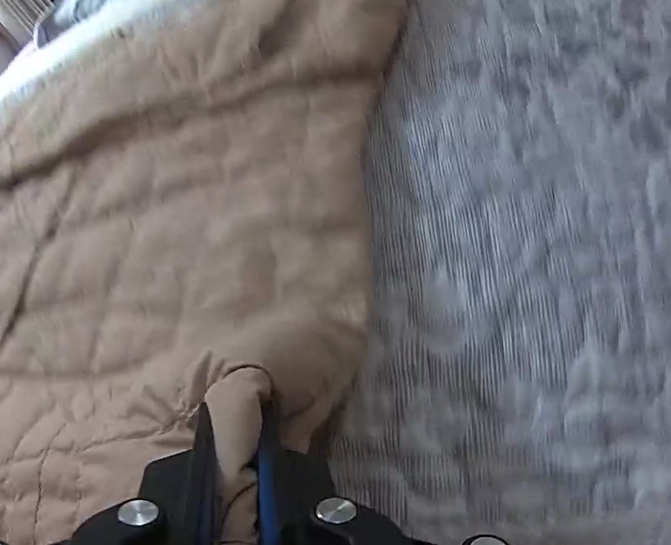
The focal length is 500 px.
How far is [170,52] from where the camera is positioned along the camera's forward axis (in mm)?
385

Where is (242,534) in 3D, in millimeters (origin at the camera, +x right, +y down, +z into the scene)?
(-17, 54, 92)

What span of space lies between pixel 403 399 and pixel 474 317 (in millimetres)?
44

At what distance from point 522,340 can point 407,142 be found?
122 millimetres

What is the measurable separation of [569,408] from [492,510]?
0.048 meters

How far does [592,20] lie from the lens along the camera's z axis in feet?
0.851

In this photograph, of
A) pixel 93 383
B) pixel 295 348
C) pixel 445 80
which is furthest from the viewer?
pixel 445 80

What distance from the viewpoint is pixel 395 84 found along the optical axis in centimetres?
28.9

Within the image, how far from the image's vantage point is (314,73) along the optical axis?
30.3 centimetres

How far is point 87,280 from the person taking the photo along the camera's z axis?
0.274 meters

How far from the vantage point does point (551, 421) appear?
0.563ft

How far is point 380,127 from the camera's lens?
27.3 cm

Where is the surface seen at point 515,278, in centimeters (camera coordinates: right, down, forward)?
(7.7, 0.2, 20.2)

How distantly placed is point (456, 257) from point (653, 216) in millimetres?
98

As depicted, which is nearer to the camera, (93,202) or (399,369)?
(399,369)

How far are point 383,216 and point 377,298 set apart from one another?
0.142 ft

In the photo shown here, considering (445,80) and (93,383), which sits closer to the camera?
(93,383)

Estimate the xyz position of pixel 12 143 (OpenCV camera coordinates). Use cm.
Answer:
(-33.9, -14.5, 43.9)

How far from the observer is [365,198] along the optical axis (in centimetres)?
24.2

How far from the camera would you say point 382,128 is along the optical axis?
0.272 m

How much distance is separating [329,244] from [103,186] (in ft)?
0.678

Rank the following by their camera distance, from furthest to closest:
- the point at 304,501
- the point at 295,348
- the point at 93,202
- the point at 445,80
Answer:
the point at 93,202 > the point at 445,80 > the point at 295,348 > the point at 304,501

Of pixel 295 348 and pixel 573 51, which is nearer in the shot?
pixel 295 348
